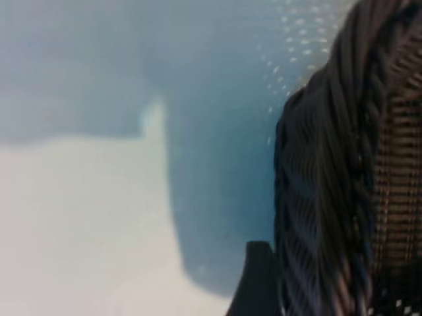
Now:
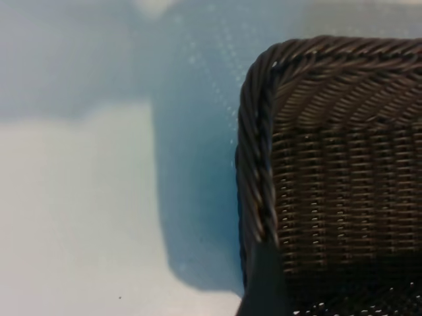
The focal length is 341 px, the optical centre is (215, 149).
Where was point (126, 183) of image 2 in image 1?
[125, 240]
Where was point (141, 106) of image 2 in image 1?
[153, 107]
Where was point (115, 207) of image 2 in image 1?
[105, 280]
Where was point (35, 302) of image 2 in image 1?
out of view
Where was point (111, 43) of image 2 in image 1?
out of view
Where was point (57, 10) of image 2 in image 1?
out of view
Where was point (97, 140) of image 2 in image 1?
[72, 170]
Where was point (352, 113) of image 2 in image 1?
out of view
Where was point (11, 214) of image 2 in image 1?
out of view
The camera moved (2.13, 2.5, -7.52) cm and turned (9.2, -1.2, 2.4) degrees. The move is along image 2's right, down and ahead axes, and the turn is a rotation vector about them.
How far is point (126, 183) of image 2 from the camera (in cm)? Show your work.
In image 1: (125, 240)
Lens distortion: small
With the camera's turn undone = (125, 240) rotated by (-9.2, 1.2, -2.4) degrees = (133, 305)
Parallax in y = 305 - 183 = 122 px
Pixels from centre = 305 - 149 = 156 px
Depth = (focal length * move down - pixels from centre * move ahead) / parallax = (341 * 2.5 - 156 * (-7.52)) / 122 = (852.5 - (-1173.12)) / 122 = 2025.62 / 122 = 16.6 cm
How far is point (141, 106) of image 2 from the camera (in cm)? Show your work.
In image 1: (153, 107)
Lens distortion: small
With the camera's turn undone = (153, 107) rotated by (-9.2, 1.2, -2.4) degrees = (160, 164)
Parallax in y = 164 - 106 = 58 px
Pixels from centre = 164 - 149 = 15 px
Depth = (focal length * move down - pixels from centre * move ahead) / parallax = (341 * 2.5 - 15 * (-7.52)) / 58 = (852.5 - (-112.8)) / 58 = 965.3 / 58 = 16.6 cm
